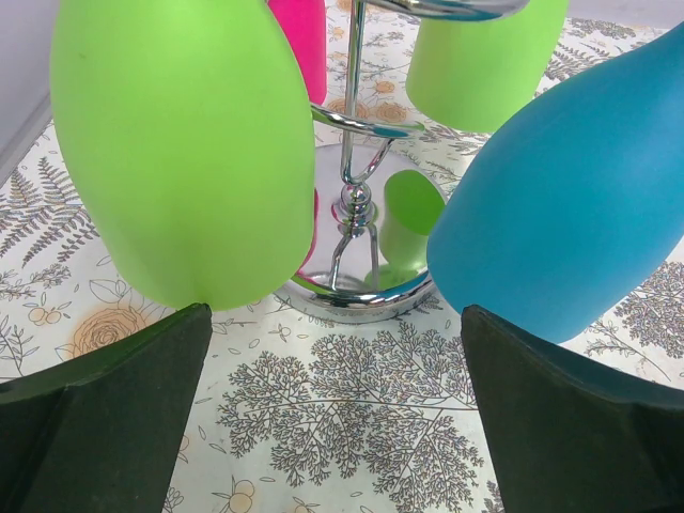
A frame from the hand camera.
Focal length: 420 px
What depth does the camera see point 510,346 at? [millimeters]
Around 110 millimeters.
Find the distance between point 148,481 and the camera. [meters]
Point 148,481 sits about 0.104 meters away.
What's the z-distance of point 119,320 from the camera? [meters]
Its depth is about 0.251 meters.
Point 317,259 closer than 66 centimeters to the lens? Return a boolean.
true
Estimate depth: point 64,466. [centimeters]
That's 7.3 centimeters.
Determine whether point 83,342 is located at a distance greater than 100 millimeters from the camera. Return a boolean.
true
